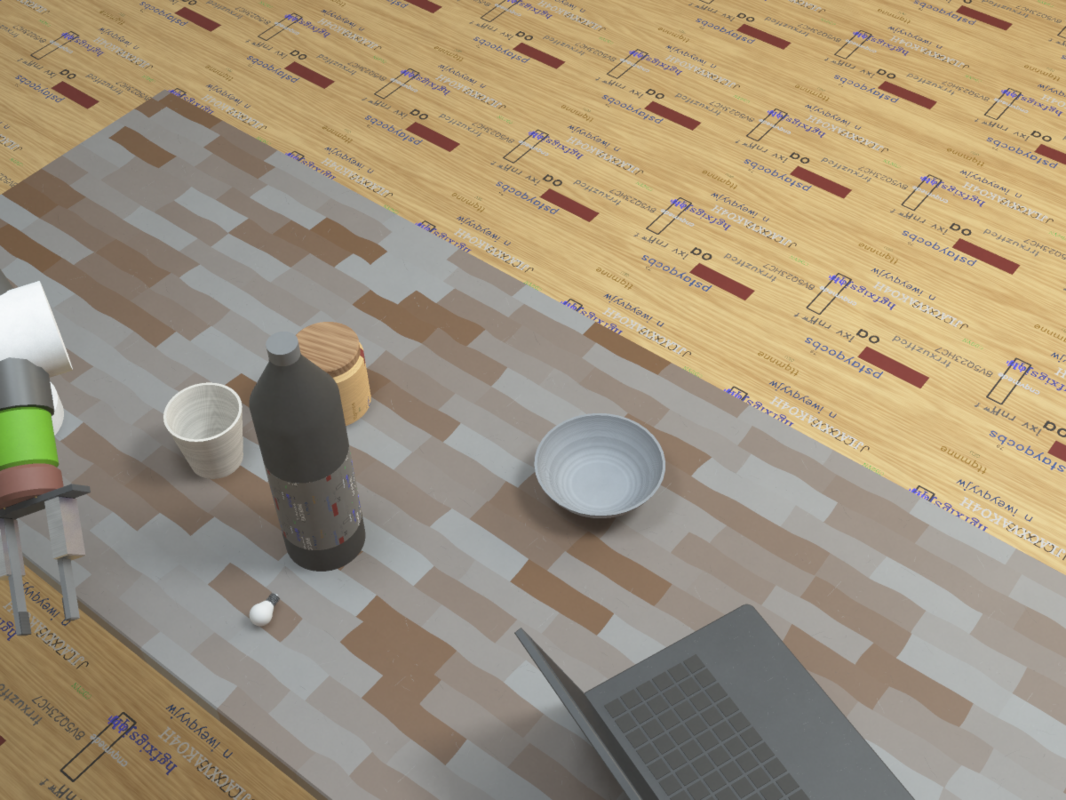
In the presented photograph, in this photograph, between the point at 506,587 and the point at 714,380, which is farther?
the point at 714,380

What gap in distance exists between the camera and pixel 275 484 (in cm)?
140.1

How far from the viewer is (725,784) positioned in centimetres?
131.6

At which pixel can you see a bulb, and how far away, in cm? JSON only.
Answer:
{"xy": [264, 611], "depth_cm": 144.2}

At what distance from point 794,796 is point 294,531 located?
567 millimetres

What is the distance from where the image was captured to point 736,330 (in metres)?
2.72

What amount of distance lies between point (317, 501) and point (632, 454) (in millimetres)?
375

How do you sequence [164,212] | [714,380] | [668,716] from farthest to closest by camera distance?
[714,380] → [164,212] → [668,716]

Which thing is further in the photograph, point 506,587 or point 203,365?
point 203,365

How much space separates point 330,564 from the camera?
4.893 feet

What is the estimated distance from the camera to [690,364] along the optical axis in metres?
2.66

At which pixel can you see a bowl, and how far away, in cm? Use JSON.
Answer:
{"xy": [600, 465], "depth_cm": 158.4}

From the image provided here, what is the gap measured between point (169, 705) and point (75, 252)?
0.77 metres

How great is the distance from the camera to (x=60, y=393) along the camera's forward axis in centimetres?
167.8

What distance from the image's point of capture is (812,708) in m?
1.37

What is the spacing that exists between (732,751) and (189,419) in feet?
2.33

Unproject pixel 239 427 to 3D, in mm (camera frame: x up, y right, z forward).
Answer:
(-30, -327, 1549)

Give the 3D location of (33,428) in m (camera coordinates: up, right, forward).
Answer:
(-0.024, -0.428, 1.190)

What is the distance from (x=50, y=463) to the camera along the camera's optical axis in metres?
1.20
